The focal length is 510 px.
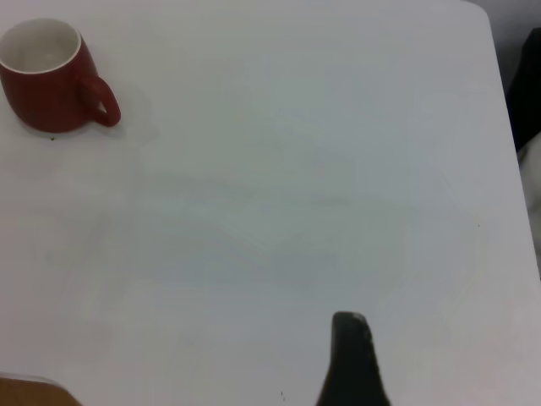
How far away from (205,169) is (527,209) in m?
0.363

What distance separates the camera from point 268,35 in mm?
650

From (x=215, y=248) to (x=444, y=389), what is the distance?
241 millimetres

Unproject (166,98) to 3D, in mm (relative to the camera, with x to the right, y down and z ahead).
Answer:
(-113, -124, 589)

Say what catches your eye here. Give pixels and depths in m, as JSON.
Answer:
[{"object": "red cup", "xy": [51, 80], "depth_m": 0.490}]

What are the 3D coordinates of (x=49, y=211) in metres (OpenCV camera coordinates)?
(-0.213, 0.004, 0.509)

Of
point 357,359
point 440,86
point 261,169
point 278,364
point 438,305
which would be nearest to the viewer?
point 357,359

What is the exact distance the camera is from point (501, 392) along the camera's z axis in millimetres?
451

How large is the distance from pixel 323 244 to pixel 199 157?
16.3 cm

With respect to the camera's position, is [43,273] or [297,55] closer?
[43,273]

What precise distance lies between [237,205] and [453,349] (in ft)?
0.804

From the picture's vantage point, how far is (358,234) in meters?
0.519

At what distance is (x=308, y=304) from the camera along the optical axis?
0.480 meters

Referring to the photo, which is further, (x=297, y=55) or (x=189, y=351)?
(x=297, y=55)

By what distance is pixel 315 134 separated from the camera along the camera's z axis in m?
0.578

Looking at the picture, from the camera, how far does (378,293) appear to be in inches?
19.26

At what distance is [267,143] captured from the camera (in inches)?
22.36

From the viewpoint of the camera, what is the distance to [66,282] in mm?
475
